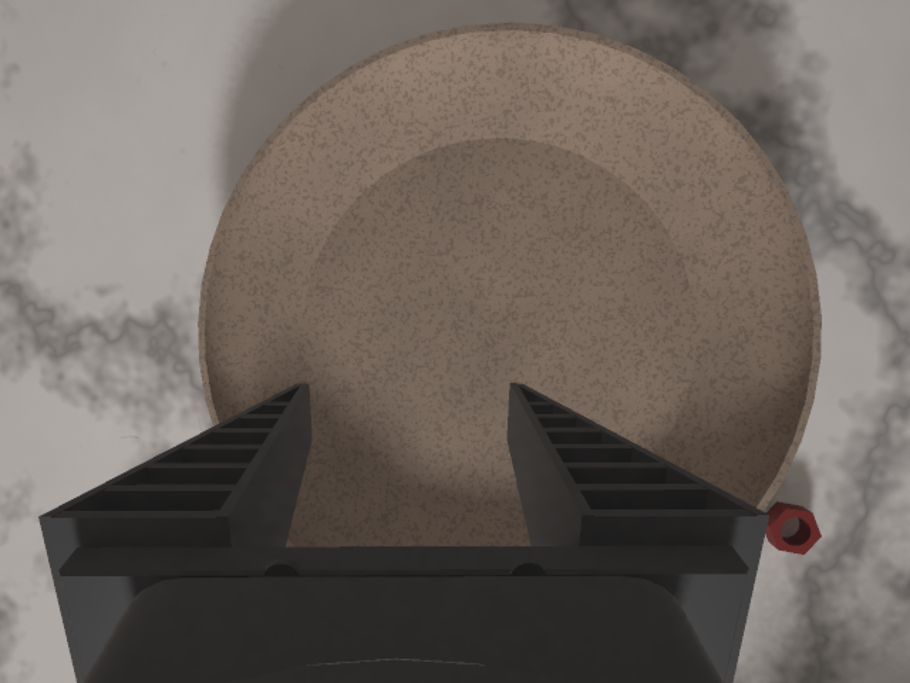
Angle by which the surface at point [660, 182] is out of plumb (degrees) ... 65 deg
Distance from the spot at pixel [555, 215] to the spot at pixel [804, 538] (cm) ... 15.1 cm
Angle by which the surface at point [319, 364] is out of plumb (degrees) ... 90 deg
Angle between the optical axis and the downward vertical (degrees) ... 4 deg
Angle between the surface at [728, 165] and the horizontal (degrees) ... 45 deg
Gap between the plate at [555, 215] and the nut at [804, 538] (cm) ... 2.3 cm
